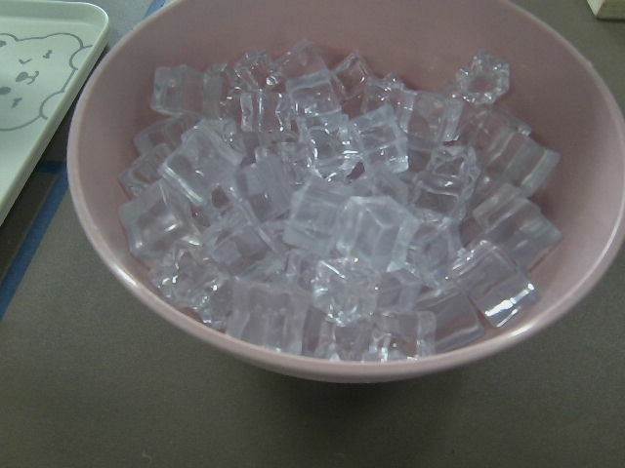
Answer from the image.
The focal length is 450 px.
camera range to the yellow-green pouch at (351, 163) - yellow-green pouch not found
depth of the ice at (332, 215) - 18 centimeters
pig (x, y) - can't see any pig
